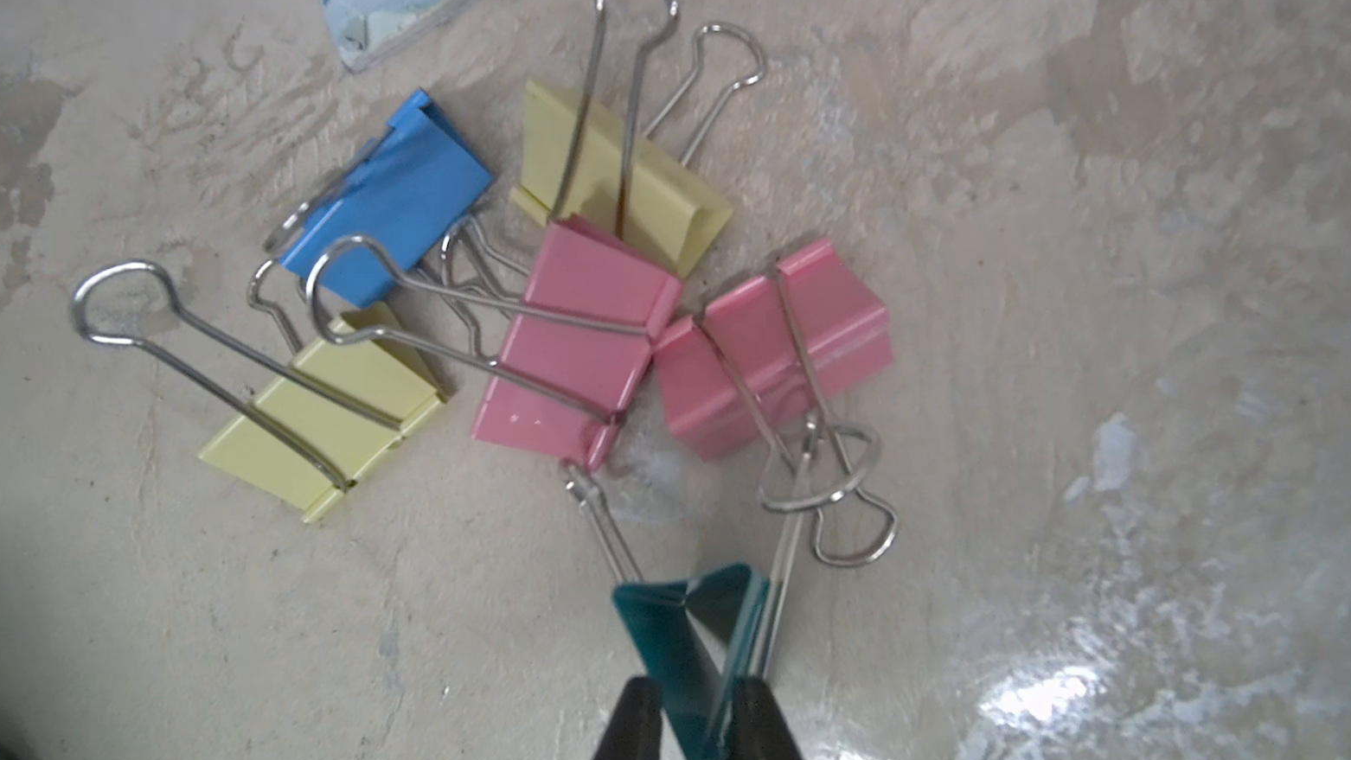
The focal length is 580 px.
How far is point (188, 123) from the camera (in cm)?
18.6
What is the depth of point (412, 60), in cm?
17.3
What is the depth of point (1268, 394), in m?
0.129
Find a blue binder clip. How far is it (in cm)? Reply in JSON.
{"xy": [415, 179], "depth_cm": 14.9}
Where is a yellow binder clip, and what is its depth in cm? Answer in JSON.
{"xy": [346, 402], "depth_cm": 14.8}
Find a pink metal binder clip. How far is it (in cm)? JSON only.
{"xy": [594, 276], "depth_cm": 12.3}
